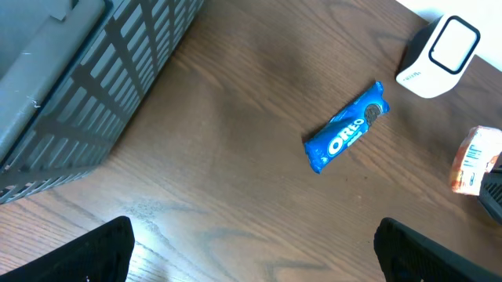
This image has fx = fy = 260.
Operator: How much lateral travel brings the tool tip in line with the blue packet at (349, 124)?
Robot: 6.2 inches to the right
Operator: If the end effector travels 6 inches straight along where it's pointed, does it stop short of the blue packet at (349, 124)? True or false?
Robot: true
